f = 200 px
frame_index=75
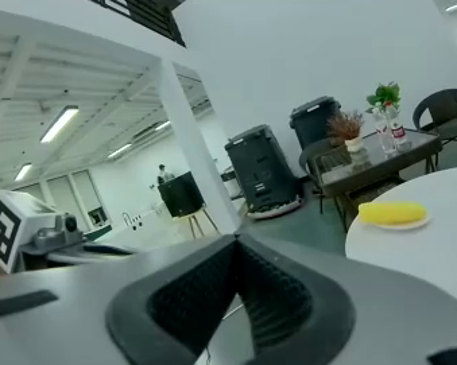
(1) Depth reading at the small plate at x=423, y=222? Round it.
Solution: approx. 35 cm
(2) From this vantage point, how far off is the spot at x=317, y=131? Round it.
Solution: approx. 205 cm
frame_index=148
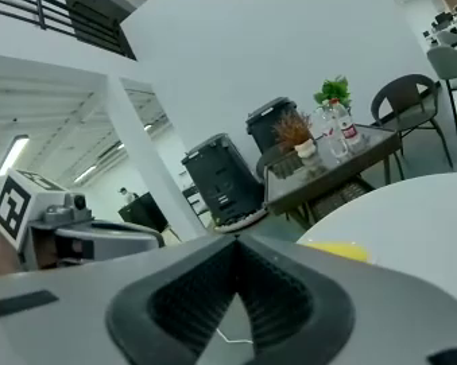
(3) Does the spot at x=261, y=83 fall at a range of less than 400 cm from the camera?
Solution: yep
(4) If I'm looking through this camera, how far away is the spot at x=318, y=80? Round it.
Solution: approx. 228 cm
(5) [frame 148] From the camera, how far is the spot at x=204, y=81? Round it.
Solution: approx. 261 cm
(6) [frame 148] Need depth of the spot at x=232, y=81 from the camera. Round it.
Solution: approx. 252 cm
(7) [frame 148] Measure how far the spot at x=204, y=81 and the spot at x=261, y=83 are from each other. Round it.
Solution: approx. 82 cm
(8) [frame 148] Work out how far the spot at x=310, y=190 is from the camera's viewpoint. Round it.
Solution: approx. 79 cm
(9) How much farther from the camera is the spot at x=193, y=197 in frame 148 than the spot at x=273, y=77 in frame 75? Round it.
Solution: 111 cm
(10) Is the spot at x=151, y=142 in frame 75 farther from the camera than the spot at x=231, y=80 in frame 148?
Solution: yep
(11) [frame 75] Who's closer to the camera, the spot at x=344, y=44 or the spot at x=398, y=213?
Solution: the spot at x=398, y=213
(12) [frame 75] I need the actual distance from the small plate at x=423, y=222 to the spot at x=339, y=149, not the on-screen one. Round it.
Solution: approx. 110 cm
